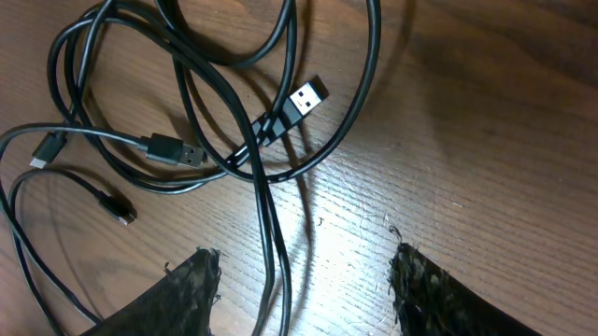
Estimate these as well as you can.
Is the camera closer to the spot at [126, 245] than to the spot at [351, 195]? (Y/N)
N
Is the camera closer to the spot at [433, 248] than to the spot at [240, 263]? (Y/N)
Y
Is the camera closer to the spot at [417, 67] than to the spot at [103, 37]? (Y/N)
Y
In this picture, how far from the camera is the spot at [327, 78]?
~148 mm
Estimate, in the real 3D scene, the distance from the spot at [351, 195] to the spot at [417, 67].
~68 mm
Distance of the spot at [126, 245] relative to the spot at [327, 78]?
~187 mm
